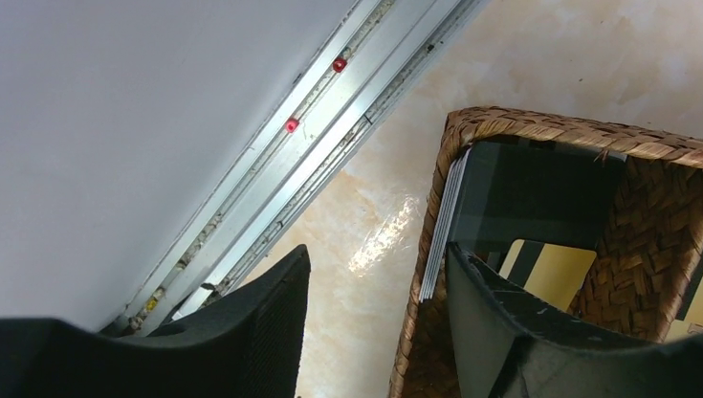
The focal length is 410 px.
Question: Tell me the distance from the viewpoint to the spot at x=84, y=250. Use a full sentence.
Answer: The range from the camera to the spot at x=84, y=250 is 21.2cm.

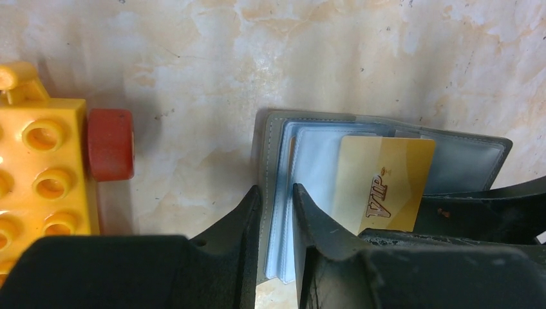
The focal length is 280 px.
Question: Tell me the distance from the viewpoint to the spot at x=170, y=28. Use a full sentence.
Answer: The range from the camera to the spot at x=170, y=28 is 11.0cm.

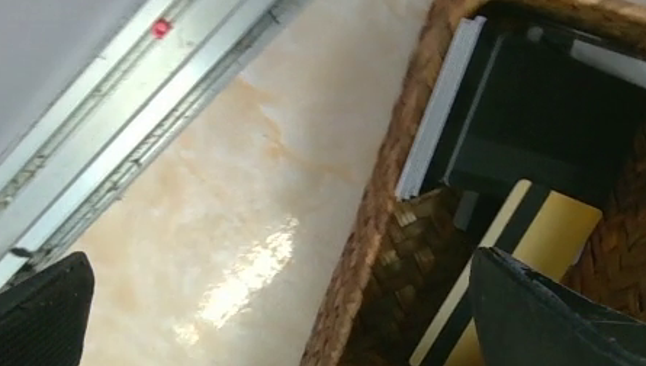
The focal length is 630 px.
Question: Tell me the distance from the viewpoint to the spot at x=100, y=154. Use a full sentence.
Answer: The range from the camera to the spot at x=100, y=154 is 30.7cm.

